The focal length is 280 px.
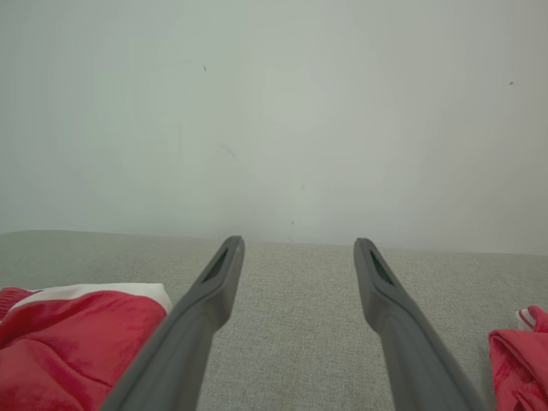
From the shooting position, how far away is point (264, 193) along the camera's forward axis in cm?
63.9

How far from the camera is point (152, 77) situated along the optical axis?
59.2 centimetres

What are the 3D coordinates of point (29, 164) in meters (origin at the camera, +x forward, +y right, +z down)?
(0.776, -0.644, -0.109)

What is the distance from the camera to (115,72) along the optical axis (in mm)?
608

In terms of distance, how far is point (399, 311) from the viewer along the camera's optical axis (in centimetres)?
7.1

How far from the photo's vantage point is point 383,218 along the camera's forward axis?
592 millimetres

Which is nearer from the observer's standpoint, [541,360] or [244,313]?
[541,360]

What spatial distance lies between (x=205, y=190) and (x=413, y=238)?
19.11 inches

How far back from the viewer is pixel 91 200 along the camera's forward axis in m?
0.775

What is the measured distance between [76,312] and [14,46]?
0.744m

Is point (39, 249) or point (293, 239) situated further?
point (293, 239)

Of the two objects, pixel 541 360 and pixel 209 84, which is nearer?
pixel 541 360

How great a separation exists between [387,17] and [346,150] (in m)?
0.235

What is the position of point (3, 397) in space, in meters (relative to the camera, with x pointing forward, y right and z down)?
(0.160, -0.152, 0.107)

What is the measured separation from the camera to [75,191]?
776 mm

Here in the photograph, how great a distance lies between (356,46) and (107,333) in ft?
1.716

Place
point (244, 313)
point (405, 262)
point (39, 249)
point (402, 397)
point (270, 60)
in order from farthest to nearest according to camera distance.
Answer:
point (270, 60), point (39, 249), point (405, 262), point (244, 313), point (402, 397)

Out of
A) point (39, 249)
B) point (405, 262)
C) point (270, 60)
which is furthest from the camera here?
point (270, 60)

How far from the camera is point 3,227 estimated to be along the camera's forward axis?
91.3 centimetres

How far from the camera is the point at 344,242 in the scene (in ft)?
2.104

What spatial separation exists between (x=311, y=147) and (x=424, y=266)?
33.1 centimetres

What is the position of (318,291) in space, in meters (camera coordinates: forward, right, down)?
(0.285, 0.046, 0.089)

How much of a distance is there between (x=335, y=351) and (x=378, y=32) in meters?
0.491
